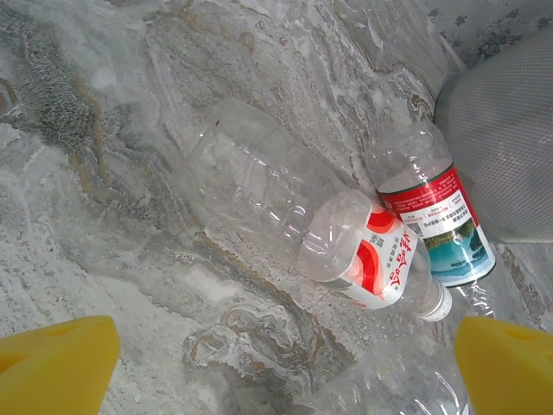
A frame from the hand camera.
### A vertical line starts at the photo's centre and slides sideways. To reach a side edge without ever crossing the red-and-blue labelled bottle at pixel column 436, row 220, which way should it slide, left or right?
Left.

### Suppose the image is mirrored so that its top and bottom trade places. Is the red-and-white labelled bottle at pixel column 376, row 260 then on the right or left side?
Right.

